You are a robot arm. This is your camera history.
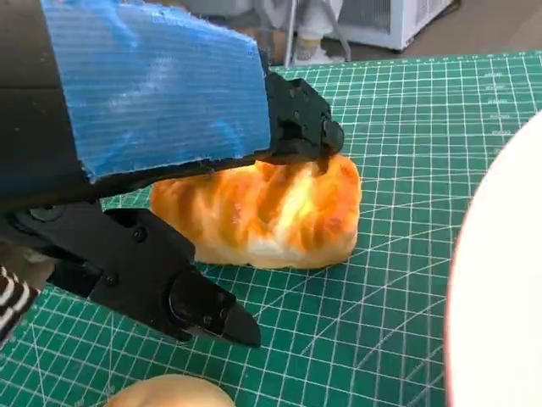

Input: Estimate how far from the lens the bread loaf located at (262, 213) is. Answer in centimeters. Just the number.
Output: 15.4
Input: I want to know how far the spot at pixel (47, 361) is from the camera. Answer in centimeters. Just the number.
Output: 17.8
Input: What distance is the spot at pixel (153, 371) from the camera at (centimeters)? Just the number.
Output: 16.1
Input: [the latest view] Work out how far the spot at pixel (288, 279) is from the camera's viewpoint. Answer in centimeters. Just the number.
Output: 17.2
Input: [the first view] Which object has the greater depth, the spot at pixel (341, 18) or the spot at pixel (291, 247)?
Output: spot at pixel (341, 18)
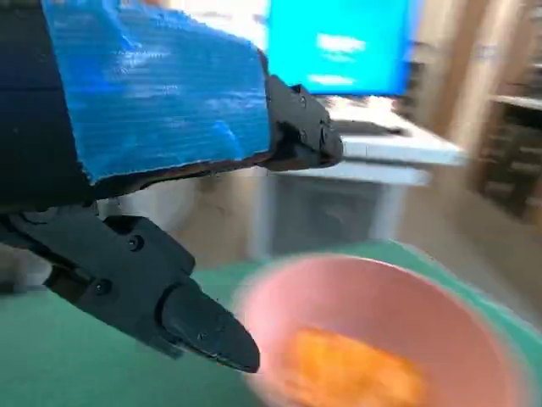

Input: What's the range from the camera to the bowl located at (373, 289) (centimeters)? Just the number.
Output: 33.5
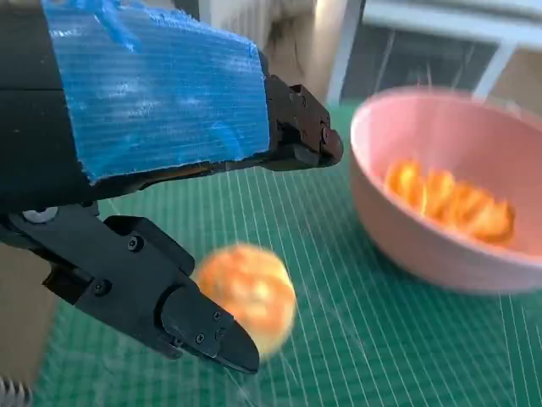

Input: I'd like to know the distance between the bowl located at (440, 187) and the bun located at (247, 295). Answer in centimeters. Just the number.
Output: 17.5
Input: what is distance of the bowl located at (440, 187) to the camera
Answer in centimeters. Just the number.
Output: 25.8
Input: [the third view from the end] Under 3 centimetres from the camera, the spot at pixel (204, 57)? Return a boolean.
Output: false
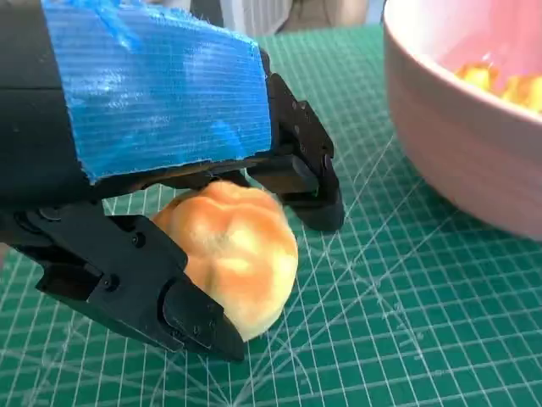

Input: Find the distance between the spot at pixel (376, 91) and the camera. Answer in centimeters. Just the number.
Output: 28.4
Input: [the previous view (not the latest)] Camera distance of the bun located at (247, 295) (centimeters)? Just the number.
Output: 18.3
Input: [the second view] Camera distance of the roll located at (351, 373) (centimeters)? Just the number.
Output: 24.3
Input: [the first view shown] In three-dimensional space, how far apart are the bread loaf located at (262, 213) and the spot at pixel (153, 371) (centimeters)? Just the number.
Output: 9.4
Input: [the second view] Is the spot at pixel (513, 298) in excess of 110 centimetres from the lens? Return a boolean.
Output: true
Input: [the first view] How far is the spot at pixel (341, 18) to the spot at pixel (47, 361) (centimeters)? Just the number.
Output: 146.4
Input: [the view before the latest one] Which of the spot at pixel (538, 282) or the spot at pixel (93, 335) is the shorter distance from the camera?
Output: spot at pixel (538, 282)
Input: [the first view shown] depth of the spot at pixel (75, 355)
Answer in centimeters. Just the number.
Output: 17.6
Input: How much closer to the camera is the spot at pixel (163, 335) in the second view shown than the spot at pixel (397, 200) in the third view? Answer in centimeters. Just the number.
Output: 10.3
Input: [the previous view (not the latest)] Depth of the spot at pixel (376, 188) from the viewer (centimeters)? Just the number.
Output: 19.9
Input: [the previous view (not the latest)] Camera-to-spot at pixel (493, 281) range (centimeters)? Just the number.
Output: 18.9
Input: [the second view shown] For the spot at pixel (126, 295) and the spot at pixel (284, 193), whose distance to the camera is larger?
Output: spot at pixel (284, 193)
